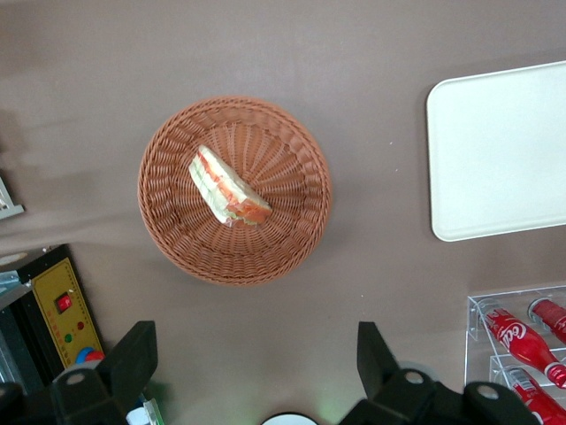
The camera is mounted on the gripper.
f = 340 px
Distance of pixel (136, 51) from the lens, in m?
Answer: about 0.515 metres
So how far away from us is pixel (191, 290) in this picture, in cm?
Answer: about 62.2 centimetres
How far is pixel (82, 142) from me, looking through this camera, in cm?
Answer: about 55.0 centimetres
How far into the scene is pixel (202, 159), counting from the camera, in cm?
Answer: about 51.9 centimetres
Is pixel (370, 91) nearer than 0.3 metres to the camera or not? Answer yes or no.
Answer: no
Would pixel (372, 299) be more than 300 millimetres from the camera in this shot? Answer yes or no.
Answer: yes
